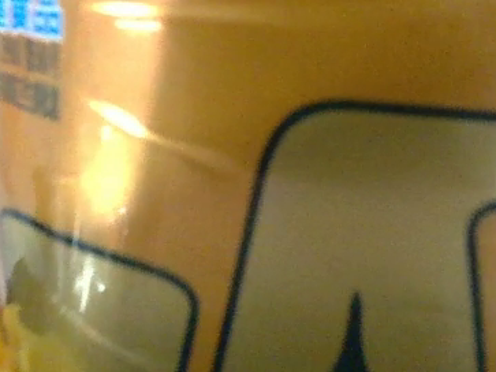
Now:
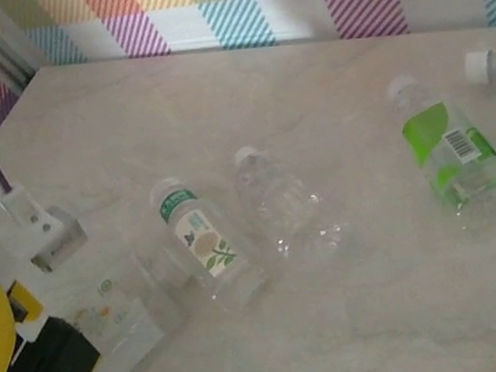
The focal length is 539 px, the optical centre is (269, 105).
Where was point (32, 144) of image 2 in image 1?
out of view
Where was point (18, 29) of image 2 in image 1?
out of view
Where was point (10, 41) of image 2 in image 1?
out of view
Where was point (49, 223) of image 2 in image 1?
out of view
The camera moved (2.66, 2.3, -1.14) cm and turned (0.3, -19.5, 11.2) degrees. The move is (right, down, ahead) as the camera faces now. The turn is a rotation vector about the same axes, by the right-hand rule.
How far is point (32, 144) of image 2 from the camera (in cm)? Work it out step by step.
Same point in image 1: out of view, so can't triangulate
Depth by eye ≈ 78.8 cm
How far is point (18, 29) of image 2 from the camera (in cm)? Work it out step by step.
Same point in image 1: out of view, so can't triangulate
Depth by eye ≈ 86.4 cm
